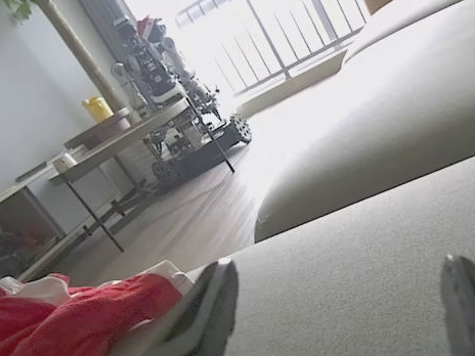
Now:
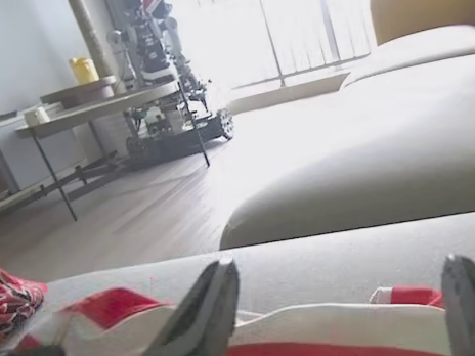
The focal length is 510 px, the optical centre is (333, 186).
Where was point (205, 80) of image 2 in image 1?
[212, 90]
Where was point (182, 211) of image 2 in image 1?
[218, 220]
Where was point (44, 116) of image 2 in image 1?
[71, 160]
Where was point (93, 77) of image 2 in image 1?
[108, 113]
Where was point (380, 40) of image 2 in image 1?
[372, 9]
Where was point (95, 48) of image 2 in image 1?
[103, 85]
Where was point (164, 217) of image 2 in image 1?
[203, 229]
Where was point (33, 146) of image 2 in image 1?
[68, 191]
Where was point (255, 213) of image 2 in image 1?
[279, 203]
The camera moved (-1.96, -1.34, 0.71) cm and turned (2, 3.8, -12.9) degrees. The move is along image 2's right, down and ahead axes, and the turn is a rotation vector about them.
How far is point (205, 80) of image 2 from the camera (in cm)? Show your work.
Match in image 1: (212, 90)
Lens distortion: small
Corrected for the turn = (212, 90) rotated by (-2, -3.8, 12.9) degrees = (200, 78)
Parallax in x = 200 - 205 = -5 px, too small to triangulate
Estimated depth ≈ 320.8 cm
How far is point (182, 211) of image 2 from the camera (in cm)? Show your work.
Match in image 1: (218, 220)
Lens distortion: small
Corrected for the turn = (218, 220) rotated by (-2, -3.8, 12.9) degrees = (175, 208)
Parallax in x = 175 - 182 = -7 px, too small to triangulate
Estimated depth ≈ 201.7 cm
